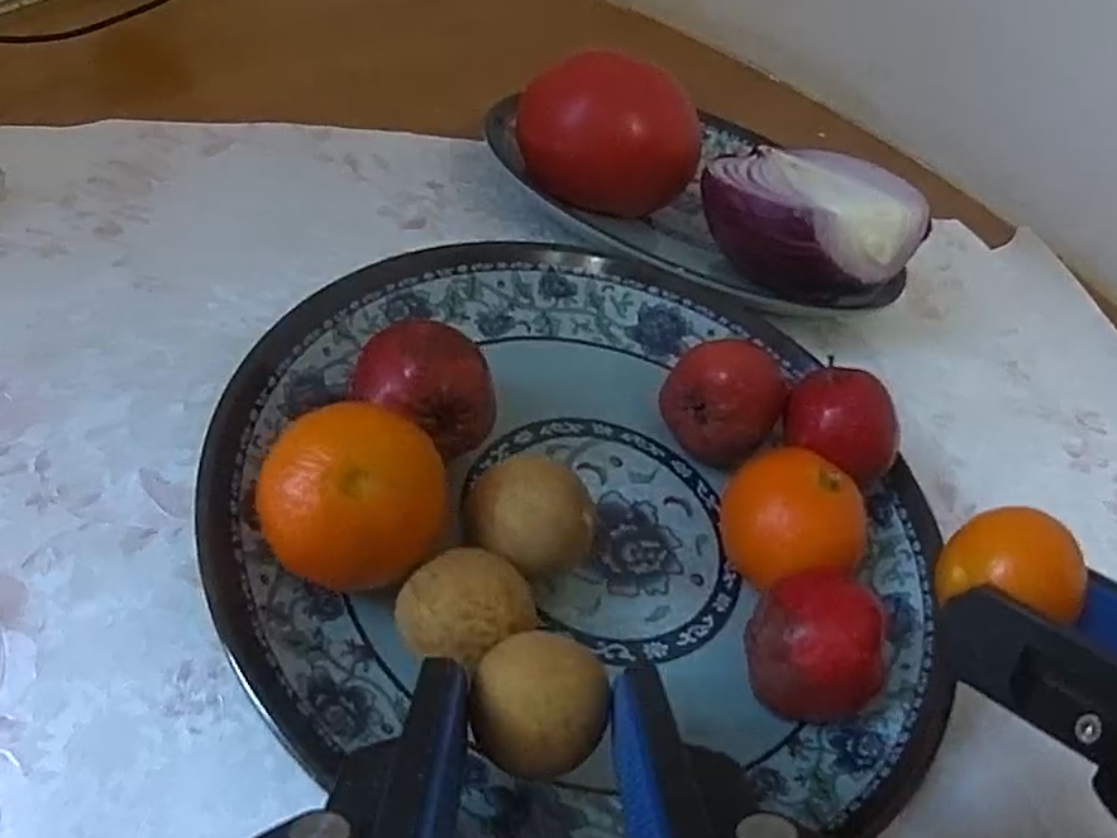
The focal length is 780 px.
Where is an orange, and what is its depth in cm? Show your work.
Location: (348, 498)
Edge pixels: (262, 467), (440, 526)
Size in pixels = √((440 − 262)² + (526 − 467)²) = 188 px
Actual size ≈ 3.4 cm
Depth = focal length × actual size / size in pixels = 780 × 3.4 / 188 = 14.1 cm
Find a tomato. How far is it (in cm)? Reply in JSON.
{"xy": [609, 132], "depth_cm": 23.5}
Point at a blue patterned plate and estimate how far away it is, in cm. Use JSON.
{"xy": [580, 338], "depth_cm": 21.3}
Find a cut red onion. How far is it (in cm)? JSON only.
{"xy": [812, 224], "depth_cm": 21.4}
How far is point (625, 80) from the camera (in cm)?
23.6
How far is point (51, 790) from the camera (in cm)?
11.2
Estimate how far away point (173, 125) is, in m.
0.261
